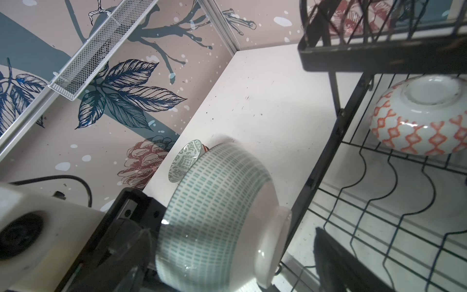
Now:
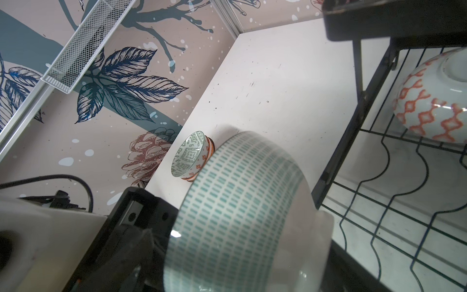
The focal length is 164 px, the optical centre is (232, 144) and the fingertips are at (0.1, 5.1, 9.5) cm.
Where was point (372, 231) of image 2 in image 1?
[351, 232]
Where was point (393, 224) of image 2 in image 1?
[370, 226]
